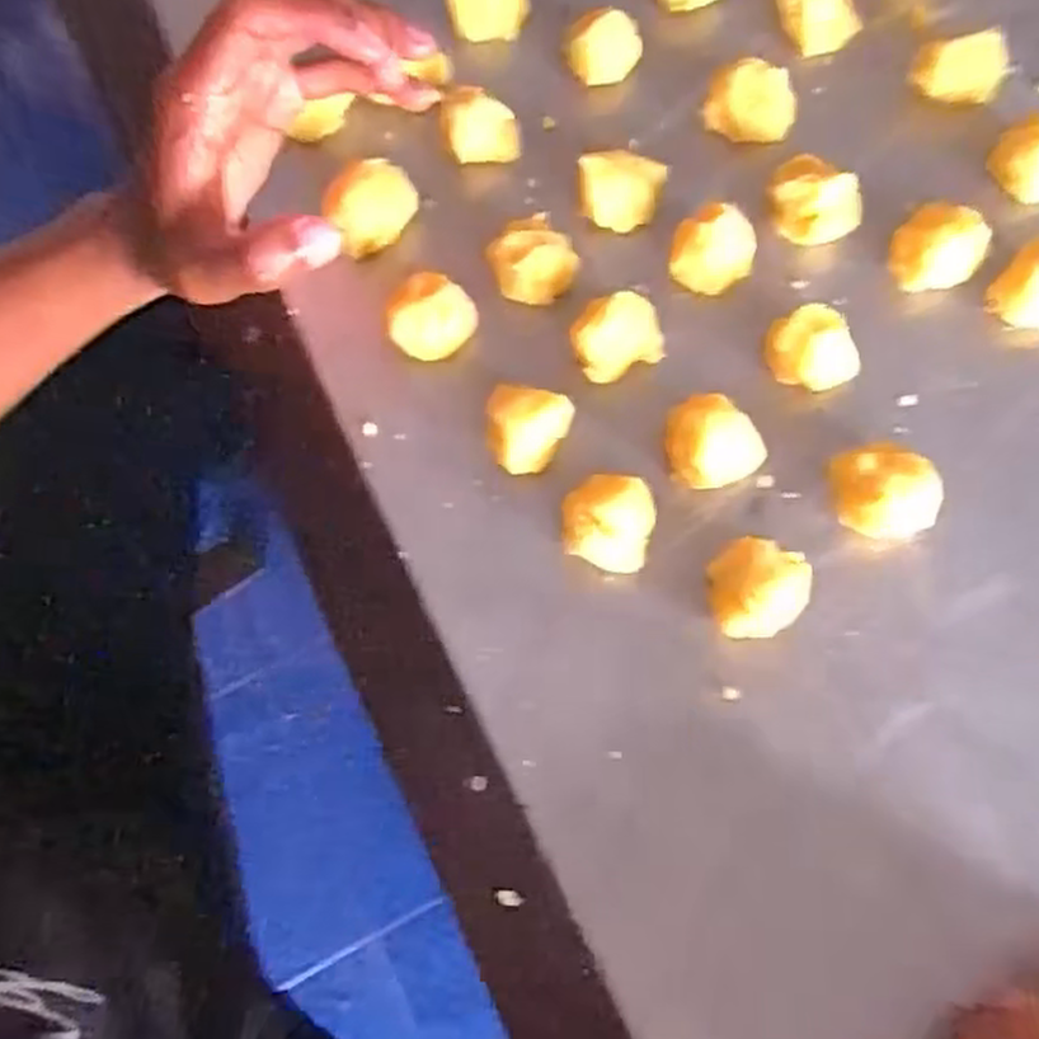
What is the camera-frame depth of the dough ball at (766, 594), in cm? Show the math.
Edge pixels: (706, 587), (812, 587)
Physical span across the view ≈ 3.8 cm
Span in pixels = 812 − 706 = 106 px
Focal length ≈ 980 px
Distance = focal length × physical span ÷ span in pixels = 980 × 3.8 ÷ 106 = 35.1 cm
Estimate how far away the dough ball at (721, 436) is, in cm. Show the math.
Edge pixels: (663, 445), (766, 445)
Physical span across the view ≈ 3.9 cm
Span in pixels = 766 − 663 = 103 px
Distance = focal length × physical span ÷ span in pixels = 980 × 3.9 ÷ 103 = 37.1 cm
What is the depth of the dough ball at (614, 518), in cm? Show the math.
Edge pixels: (608, 473), (608, 573)
Physical span across the view ≈ 3.7 cm
Span in pixels = 573 − 473 = 100 px
Distance = focal length × physical span ÷ span in pixels = 980 × 3.7 ÷ 100 = 36.3 cm
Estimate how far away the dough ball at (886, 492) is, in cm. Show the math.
Edge pixels: (828, 490), (944, 490)
Physical span across the view ≈ 4.3 cm
Span in pixels = 944 − 828 = 116 px
Distance = focal length × physical span ÷ span in pixels = 980 × 4.3 ÷ 116 = 36.3 cm
